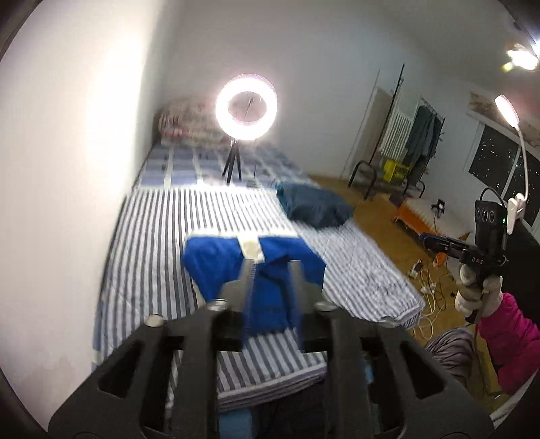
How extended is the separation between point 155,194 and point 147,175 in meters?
0.20

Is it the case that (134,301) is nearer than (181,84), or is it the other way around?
(134,301)

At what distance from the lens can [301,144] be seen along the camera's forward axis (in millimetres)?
2123

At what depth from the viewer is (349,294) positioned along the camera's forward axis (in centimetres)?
53.8

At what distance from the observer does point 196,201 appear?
0.74 meters

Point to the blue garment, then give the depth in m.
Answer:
(224, 263), 0.447 m

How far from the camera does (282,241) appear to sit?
21.83 inches

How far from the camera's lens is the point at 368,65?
173.9cm

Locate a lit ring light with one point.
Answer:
[246, 108]

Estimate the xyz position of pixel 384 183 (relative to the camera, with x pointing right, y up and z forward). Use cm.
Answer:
(146.4, 41.8, 236.2)

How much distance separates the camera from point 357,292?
21.76 inches

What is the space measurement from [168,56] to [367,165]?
7.478 ft

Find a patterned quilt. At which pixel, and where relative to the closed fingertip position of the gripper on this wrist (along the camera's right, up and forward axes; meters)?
[182, 118], offset (-0.534, 0.629, 0.958)

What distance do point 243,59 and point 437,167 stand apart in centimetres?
333.7

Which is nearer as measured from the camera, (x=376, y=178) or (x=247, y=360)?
(x=247, y=360)

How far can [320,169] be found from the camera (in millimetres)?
2415

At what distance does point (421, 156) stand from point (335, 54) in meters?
1.67

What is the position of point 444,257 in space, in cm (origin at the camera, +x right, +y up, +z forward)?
(164.5, -39.0, 141.3)

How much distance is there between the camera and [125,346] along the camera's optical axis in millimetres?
51

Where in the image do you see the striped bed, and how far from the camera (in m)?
(155, 243), 0.506 m

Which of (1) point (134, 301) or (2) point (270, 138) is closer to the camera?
(1) point (134, 301)
